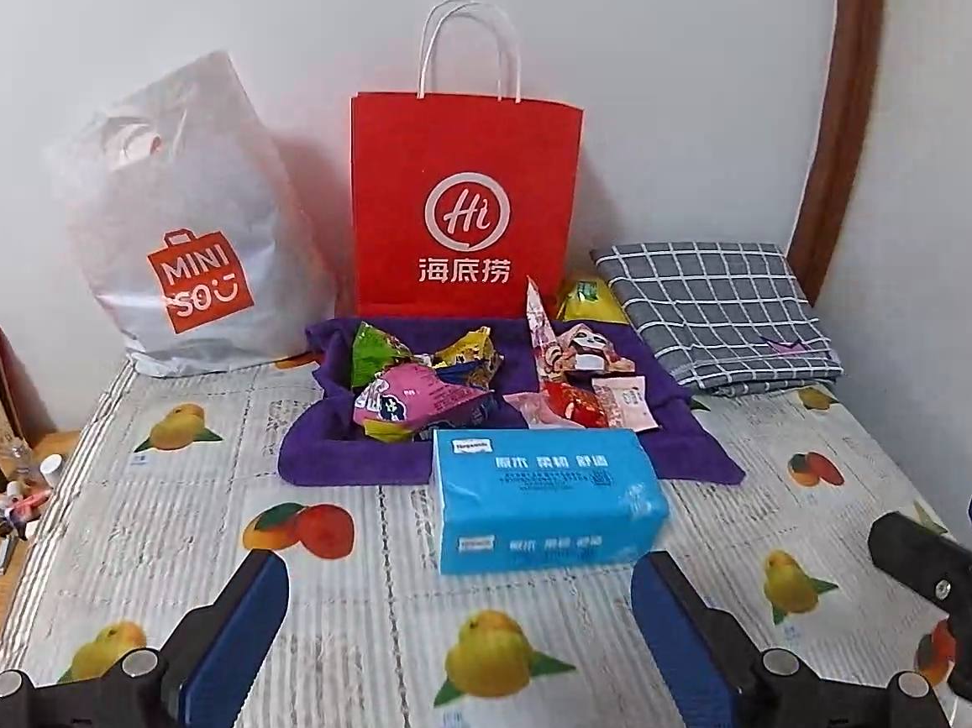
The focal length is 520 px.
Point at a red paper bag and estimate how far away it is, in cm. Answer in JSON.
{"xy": [461, 183], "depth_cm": 46.1}
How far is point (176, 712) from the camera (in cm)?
6.3
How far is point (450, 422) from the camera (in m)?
0.411
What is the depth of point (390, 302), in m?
0.537
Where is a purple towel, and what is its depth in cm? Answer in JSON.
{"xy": [326, 447], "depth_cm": 37.8}
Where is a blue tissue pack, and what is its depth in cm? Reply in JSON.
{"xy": [527, 501], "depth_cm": 31.7}
